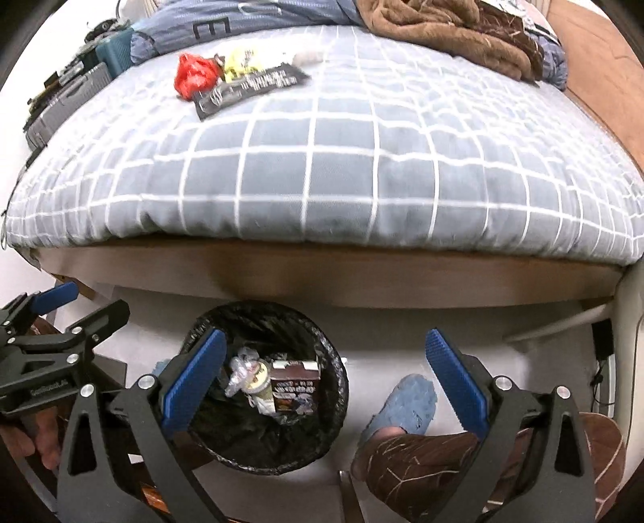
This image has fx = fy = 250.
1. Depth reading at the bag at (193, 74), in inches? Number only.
8.2
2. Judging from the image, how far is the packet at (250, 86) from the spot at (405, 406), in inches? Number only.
24.6
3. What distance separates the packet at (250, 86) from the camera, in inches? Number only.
7.8
